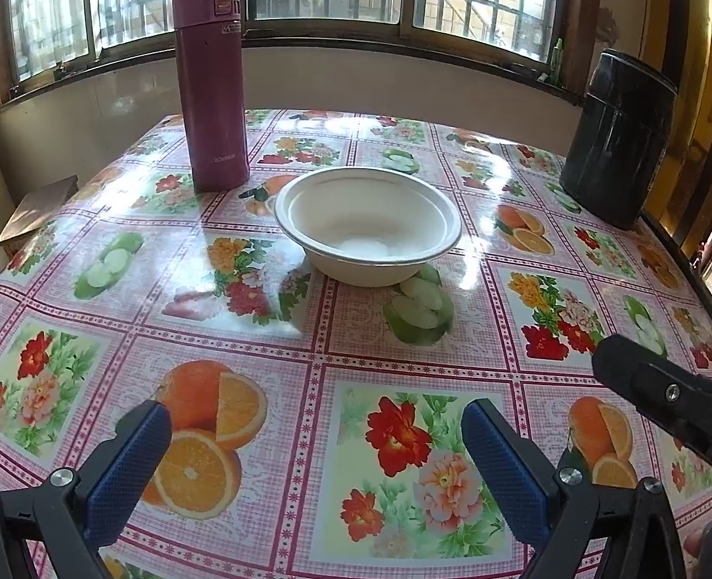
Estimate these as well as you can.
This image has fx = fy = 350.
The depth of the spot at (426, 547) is 12cm.
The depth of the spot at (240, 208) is 30cm.
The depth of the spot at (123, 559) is 10cm.
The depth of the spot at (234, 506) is 13cm.
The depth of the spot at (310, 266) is 25cm.
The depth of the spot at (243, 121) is 31cm.
